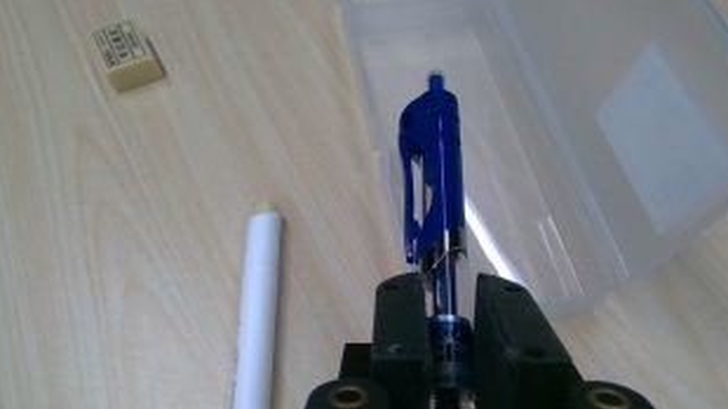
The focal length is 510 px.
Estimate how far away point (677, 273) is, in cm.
20.5
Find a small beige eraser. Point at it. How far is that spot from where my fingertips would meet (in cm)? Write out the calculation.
Where the fingertips would meet: at (436, 307), depth ≈ 11.2 cm
Small beige eraser: at (132, 64), depth ≈ 23.2 cm
Forward = object depth - fingertip depth = 23.2 - 11.2 = 12.0 cm
Right of the fingertips ≈ -12.9 cm
Down from the fingertips ≈ -10.4 cm
Total distance = √(forward² + right² + down²) = √(12.0² + (-12.9)² + (-10.4)²) = 20.5 cm
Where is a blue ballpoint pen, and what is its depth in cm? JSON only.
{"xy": [428, 118], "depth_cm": 12.0}
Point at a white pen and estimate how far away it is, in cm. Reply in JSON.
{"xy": [259, 273], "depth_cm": 18.6}
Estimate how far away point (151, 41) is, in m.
0.256
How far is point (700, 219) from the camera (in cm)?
15.1
